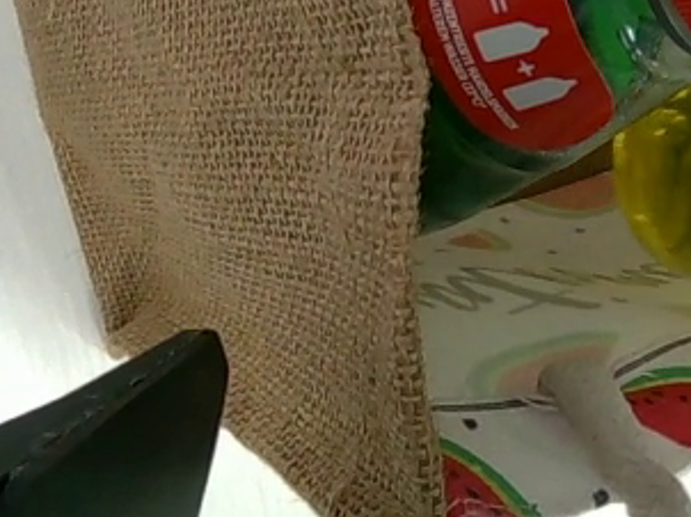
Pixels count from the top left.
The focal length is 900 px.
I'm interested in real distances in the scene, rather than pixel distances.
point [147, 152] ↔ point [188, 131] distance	2.5 cm
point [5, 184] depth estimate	23.8 cm
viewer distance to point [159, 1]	16.9 cm
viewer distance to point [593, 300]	18.7 cm
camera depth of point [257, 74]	14.4 cm
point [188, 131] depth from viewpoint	17.2 cm
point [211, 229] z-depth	17.8 cm
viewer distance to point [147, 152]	19.4 cm
